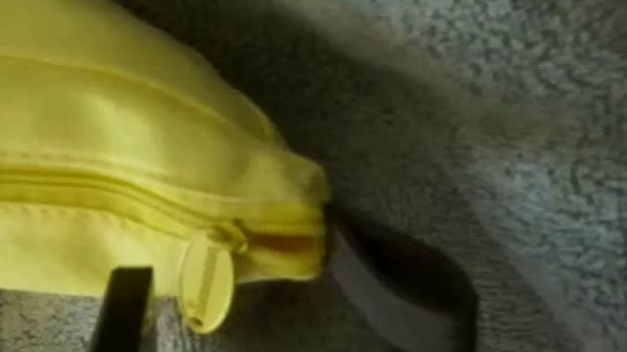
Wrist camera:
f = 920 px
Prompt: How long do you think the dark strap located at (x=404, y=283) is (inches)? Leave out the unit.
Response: 1.2

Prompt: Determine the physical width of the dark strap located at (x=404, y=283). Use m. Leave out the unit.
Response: 0.017

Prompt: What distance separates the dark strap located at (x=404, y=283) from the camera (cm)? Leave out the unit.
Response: 15.7

